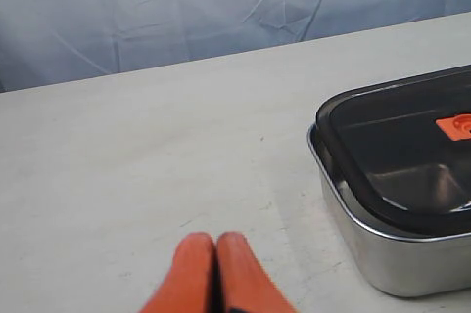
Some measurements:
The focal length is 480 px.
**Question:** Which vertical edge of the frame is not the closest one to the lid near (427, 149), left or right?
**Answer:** Left

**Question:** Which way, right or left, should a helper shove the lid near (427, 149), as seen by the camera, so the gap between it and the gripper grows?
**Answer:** Right

